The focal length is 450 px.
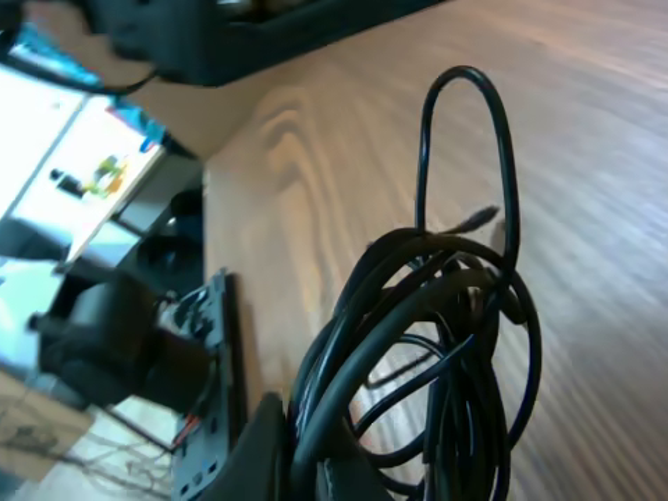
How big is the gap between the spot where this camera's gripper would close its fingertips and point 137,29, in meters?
0.097

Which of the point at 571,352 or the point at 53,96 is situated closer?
the point at 571,352

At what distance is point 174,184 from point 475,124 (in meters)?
2.172

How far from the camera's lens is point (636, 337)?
0.211m

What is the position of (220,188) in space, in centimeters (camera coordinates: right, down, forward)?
(-18.2, -9.9, 70.9)

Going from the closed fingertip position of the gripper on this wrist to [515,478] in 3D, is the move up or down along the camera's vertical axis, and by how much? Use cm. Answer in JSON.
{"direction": "down", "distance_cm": 7.1}

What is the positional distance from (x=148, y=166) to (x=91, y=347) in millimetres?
1712

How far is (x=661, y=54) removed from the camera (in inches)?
10.85

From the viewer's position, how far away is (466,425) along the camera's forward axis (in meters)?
0.126

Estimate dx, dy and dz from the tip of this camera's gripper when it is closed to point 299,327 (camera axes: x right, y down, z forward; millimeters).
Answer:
(-22, 31, 290)

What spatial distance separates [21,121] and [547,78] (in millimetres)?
2446

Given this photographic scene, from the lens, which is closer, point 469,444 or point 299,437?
point 299,437

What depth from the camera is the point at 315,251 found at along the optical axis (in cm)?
42.6

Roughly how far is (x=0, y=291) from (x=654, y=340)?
14.78 inches

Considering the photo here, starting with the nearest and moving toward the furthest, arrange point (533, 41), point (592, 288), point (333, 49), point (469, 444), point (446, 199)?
point (469, 444) → point (592, 288) → point (446, 199) → point (533, 41) → point (333, 49)

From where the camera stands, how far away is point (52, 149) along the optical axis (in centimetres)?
213.9

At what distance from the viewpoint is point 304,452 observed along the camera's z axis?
0.071 m

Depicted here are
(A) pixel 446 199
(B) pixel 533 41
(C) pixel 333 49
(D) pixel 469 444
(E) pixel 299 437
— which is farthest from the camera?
(C) pixel 333 49

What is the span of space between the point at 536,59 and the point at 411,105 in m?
0.120

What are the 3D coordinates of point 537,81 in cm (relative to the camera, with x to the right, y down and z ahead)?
(14.6, -12.2, 33.5)

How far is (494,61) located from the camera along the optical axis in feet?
1.250

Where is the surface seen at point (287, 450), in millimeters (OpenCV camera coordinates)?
(-8, 33, 74)

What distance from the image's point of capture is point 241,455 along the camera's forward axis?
0.216 ft

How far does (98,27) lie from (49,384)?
272 mm

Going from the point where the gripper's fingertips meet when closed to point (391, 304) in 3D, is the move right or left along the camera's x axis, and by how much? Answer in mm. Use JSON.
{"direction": "right", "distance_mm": 19}

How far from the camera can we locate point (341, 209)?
43.1 centimetres
